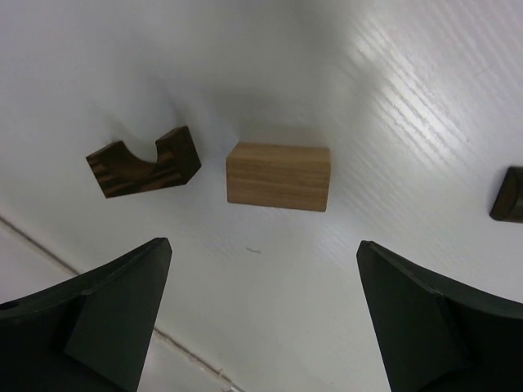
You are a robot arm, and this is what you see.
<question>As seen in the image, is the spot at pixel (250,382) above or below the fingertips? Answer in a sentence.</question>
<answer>In the image, the spot at pixel (250,382) is below the fingertips.</answer>
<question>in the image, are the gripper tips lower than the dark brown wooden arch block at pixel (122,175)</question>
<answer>Yes.</answer>
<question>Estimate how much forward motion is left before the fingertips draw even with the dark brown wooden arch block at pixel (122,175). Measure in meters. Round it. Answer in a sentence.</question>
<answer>The along-axis distance from the fingertips to the dark brown wooden arch block at pixel (122,175) works out to 0.06m.</answer>
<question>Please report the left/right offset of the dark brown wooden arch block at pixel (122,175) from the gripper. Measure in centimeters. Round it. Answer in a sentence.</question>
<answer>The side-to-side move that centers the gripper on the dark brown wooden arch block at pixel (122,175) is 9cm to the left.</answer>
